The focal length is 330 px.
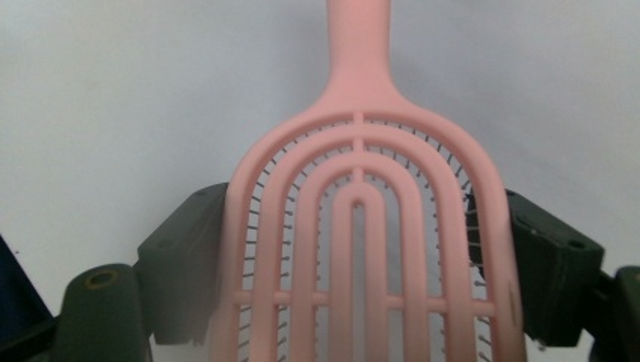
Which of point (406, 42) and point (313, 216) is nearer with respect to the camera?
point (313, 216)

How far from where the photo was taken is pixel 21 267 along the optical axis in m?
0.200

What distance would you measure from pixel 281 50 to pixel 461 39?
10.9 centimetres

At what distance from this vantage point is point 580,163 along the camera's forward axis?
0.171m

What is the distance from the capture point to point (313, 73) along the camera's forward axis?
0.657 feet

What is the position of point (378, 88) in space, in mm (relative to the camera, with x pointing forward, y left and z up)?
(91, -16, 25)

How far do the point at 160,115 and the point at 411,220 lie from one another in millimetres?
188

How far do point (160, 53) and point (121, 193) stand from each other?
0.314 feet

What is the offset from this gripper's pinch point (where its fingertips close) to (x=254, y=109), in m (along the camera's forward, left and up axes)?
(0.088, 0.049, 0.050)

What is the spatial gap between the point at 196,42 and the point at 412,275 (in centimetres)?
20.9

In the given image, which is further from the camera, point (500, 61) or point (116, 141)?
point (116, 141)

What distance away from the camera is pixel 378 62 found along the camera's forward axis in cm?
9.3

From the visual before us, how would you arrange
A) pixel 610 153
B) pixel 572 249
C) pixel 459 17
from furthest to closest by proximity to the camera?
pixel 459 17 → pixel 610 153 → pixel 572 249

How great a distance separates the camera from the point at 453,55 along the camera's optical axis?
19.2cm

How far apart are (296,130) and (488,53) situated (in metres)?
0.158

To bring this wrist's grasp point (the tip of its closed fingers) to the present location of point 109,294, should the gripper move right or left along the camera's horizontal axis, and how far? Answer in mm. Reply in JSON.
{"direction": "left", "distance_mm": 46}

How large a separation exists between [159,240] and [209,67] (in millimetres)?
171

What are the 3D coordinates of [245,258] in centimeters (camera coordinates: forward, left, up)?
(8.2, 1.9, -2.0)

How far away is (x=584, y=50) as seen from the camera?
183 millimetres

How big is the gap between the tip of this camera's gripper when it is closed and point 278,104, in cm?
10.6

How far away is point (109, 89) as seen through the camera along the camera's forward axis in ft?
0.710

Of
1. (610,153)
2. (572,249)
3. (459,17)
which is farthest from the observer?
(459,17)

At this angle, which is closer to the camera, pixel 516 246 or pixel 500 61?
pixel 516 246

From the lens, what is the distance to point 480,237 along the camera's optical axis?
7.6 cm

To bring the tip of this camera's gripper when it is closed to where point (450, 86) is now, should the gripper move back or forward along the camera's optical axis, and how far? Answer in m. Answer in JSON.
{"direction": "forward", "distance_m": 0.076}

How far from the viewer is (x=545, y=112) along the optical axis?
17.8 cm

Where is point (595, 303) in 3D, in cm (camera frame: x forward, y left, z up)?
(6.1, -5.2, -2.3)
